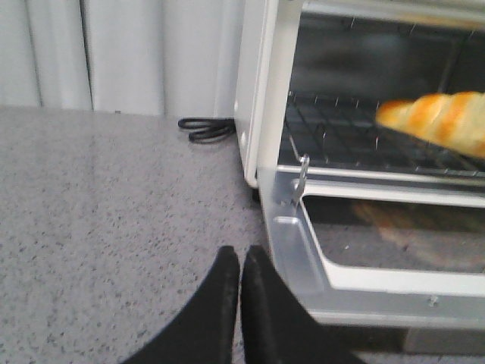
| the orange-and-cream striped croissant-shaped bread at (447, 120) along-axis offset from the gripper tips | 21 cm. |
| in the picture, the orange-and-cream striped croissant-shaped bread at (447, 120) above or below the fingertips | Above. |
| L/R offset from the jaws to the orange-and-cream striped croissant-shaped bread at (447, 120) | Right 17 cm. |
